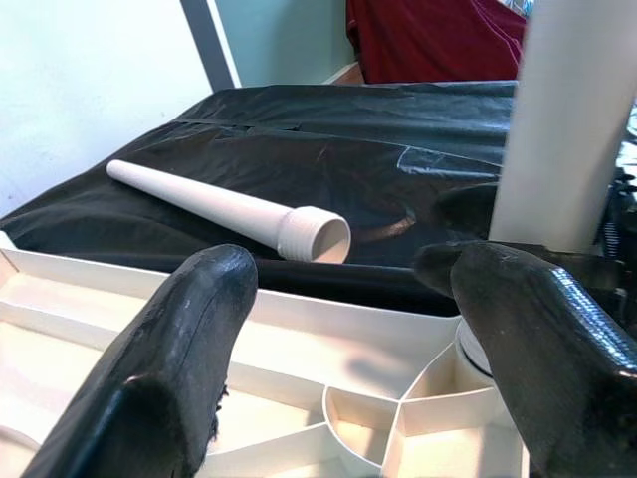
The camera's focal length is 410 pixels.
- farthest of the point at x=198, y=321 and the point at x=564, y=213: The point at x=564, y=213
- the point at x=40, y=82 distance from the point at x=457, y=430: 31.1 inches
- the point at x=40, y=82 depth: 25.9 inches
- measured depth of the point at x=599, y=159: 5.6 inches
- the point at x=457, y=430 distance from lens: 7.2 inches
- distance the point at x=599, y=159 to the point at x=198, y=321: 5.8 inches
